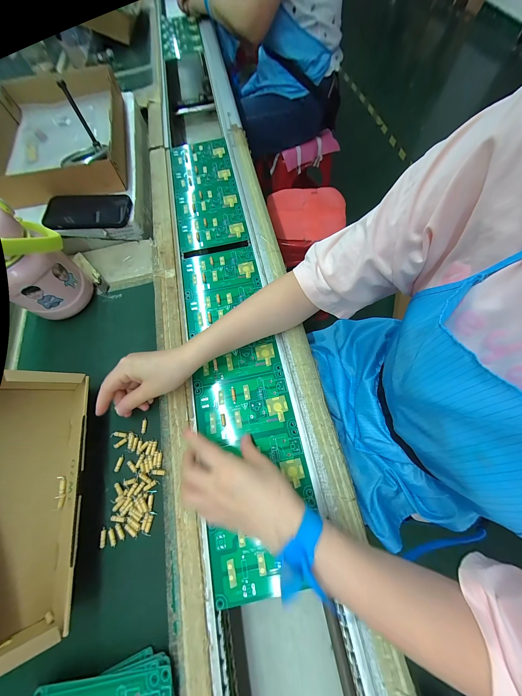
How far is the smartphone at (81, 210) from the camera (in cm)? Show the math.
Edges: (44, 213), (131, 211)
Physical span parallel to the image plane ≈ 16.0 cm
Span in the image = √((131 − 44)² + (213 − 211)²) = 87 px
Focal length ≈ 230 px
Depth = focal length × physical span ÷ span in the image = 230 × 16.0 ÷ 87 = 42.3 cm
